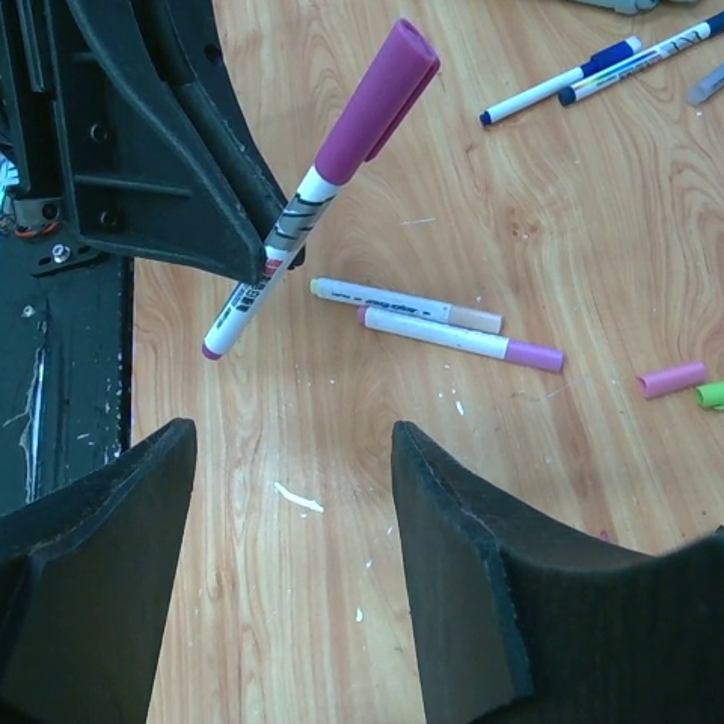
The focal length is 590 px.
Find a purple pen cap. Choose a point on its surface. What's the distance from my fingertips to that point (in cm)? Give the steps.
Where the fingertips would meet: pixel (291, 435), depth: about 14.9 cm
Purple pen cap: pixel (406, 64), depth: about 12.5 cm
Ahead = object depth - fingertip depth = 12.5 - 14.9 = -2.4 cm
Right of the fingertips: about 2.6 cm
Down from the fingertips: about -8.2 cm
Straight-line distance = sqrt(ahead^2 + right^2 + down^2) = sqrt((-2.4)^2 + 2.6^2 + (-8.2)^2) = 8.9 cm
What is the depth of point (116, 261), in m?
0.448
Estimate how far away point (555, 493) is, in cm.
30.5
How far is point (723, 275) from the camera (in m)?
0.324
